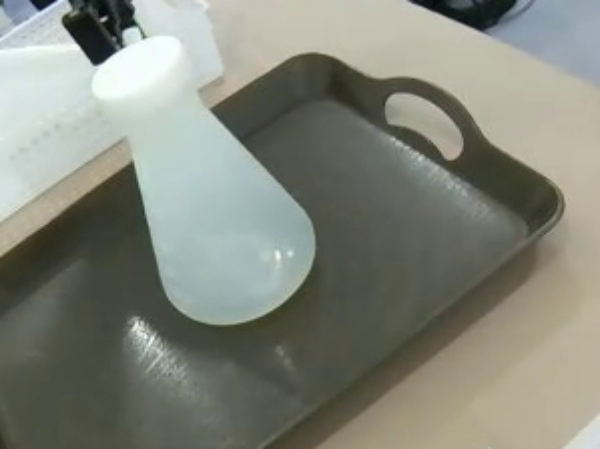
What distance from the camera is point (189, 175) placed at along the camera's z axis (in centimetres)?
38.1

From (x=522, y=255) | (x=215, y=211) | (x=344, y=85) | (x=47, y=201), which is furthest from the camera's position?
(x=47, y=201)

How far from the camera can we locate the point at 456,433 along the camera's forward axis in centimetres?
36.4

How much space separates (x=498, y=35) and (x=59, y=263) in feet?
6.086

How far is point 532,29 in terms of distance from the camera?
2087 millimetres

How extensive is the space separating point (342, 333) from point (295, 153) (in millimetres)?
177

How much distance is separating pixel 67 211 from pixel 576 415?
0.396 metres

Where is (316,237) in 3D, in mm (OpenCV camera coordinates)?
(11, 9, 486)

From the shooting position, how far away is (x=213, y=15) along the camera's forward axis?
761mm

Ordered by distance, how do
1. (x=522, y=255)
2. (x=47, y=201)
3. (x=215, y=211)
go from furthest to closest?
(x=47, y=201), (x=522, y=255), (x=215, y=211)

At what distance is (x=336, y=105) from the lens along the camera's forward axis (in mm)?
582

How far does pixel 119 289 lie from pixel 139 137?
175 mm

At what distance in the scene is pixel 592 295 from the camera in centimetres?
39.7

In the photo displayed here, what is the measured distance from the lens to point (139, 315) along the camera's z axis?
1.586 ft

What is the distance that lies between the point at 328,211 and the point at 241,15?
0.329 metres

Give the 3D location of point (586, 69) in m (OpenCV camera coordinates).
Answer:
(0.794, -0.446, 1.889)

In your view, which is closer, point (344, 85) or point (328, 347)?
point (328, 347)

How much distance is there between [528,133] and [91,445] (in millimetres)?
365

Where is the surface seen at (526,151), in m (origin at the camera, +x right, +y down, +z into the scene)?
(0.158, -0.053, 0.491)

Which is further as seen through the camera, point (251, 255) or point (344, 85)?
point (344, 85)

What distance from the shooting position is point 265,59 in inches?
26.30

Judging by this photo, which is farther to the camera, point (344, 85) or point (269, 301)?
point (344, 85)

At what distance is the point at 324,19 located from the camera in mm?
688
